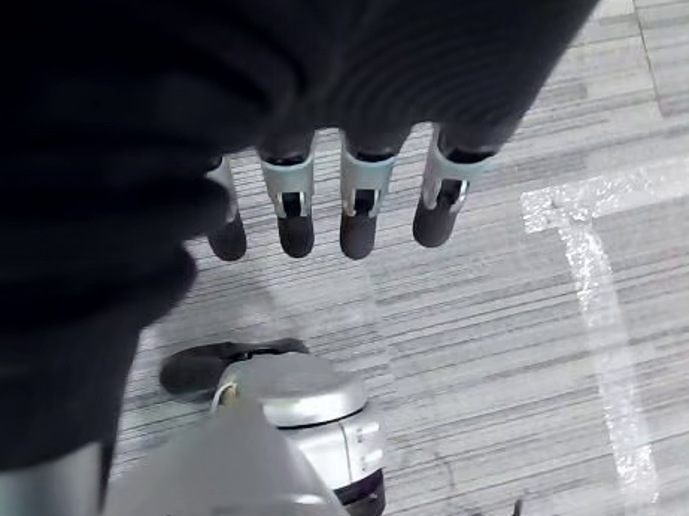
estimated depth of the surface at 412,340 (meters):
0.646
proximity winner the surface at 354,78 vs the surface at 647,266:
surface at 354,78
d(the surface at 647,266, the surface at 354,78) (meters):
0.784
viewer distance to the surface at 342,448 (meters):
0.315
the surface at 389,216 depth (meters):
0.655
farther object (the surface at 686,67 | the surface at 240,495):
surface at 686,67
